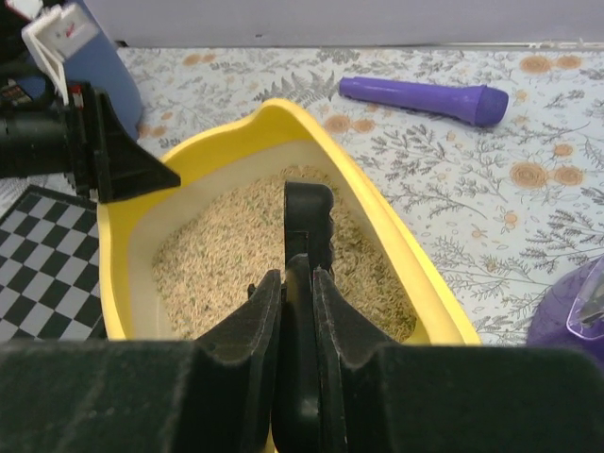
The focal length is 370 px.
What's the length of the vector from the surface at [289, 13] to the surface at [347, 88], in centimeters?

22.6 cm

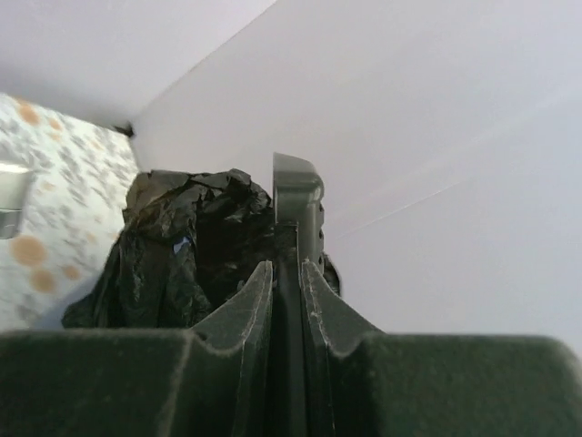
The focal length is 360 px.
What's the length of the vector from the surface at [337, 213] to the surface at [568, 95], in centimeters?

35.0 cm

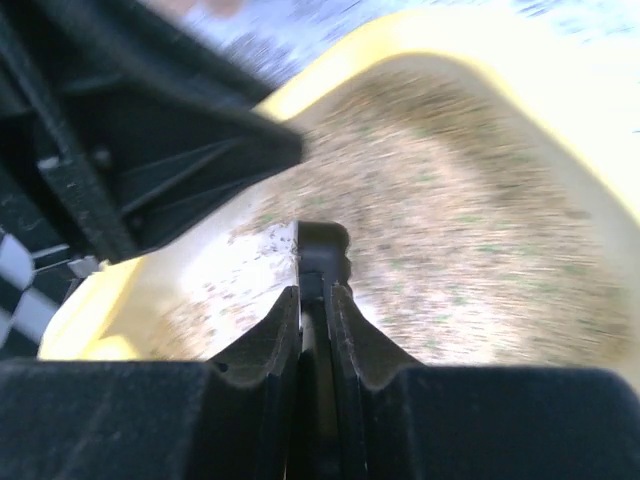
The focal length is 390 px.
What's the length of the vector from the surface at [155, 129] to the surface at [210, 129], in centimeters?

1.8 cm

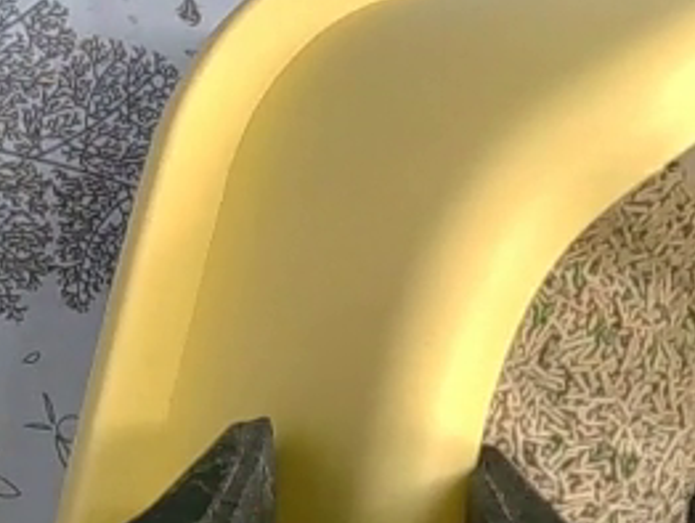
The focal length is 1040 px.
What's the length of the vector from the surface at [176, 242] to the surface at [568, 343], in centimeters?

15.1 cm

